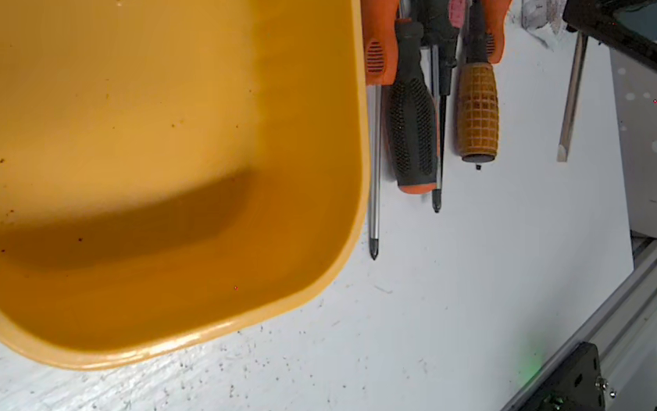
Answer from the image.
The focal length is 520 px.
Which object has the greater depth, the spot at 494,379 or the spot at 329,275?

For the spot at 494,379 versus the spot at 329,275, the deeper object is the spot at 494,379.

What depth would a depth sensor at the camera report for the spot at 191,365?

The spot at 191,365 appears at a camera distance of 24.6 centimetres.

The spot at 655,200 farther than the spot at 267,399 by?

The depth gap between the spot at 267,399 and the farther spot at 655,200 is 40.4 centimetres.

